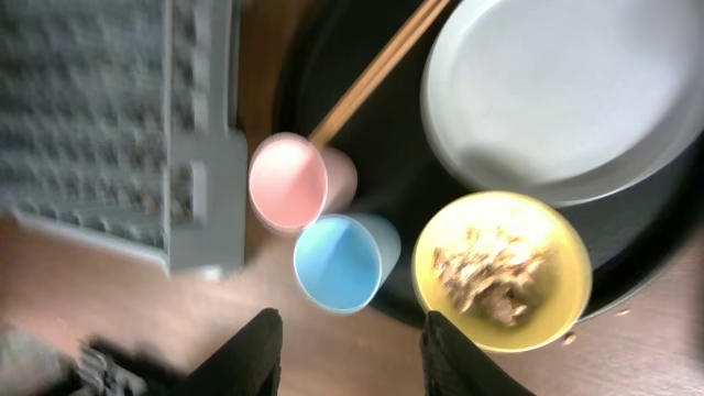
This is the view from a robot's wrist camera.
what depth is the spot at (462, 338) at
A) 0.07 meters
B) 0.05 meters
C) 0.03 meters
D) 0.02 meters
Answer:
A
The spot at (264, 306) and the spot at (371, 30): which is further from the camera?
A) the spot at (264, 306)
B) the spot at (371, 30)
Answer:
A
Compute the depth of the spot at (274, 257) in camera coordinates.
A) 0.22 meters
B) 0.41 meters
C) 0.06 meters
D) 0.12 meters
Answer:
B
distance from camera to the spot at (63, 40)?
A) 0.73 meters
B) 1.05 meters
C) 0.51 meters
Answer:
C
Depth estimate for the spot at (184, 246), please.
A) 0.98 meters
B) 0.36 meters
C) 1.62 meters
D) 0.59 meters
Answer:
B
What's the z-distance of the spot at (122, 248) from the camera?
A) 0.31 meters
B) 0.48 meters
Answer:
B
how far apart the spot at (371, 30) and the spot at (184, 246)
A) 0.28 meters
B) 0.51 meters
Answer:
A
